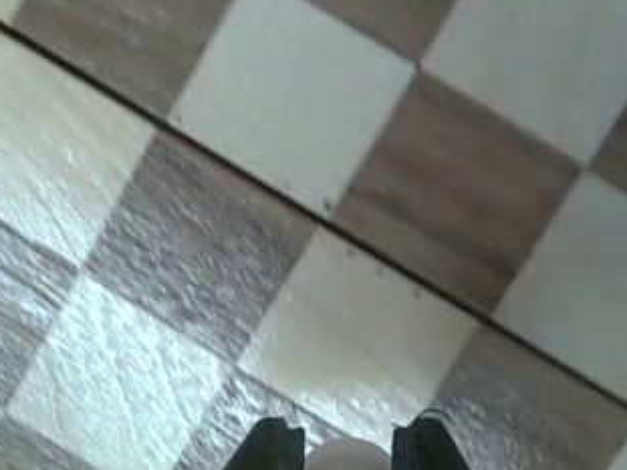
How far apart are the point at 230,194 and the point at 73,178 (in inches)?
1.05

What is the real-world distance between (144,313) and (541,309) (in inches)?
2.58

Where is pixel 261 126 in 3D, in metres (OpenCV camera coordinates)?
(-0.008, -0.018, 0.127)

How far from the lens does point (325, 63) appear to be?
0.124 metres

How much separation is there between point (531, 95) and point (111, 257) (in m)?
0.073

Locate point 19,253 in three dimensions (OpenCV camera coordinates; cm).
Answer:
(-5.0, 0.3, 13.6)

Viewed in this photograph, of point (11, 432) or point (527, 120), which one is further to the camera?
point (11, 432)

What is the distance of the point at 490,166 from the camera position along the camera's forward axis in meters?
0.124

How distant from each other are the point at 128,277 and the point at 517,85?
0.071 metres

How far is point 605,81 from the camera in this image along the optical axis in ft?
0.392

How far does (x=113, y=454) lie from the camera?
0.462ft

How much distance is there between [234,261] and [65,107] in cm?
3.8

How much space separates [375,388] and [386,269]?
0.020 metres

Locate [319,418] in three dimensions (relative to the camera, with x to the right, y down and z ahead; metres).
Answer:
(0.001, 0.031, 0.135)

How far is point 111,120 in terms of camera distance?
0.130 m

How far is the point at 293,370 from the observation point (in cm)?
13.4

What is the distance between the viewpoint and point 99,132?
0.427 feet

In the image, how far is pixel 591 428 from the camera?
129mm

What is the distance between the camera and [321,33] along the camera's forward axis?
0.405 feet
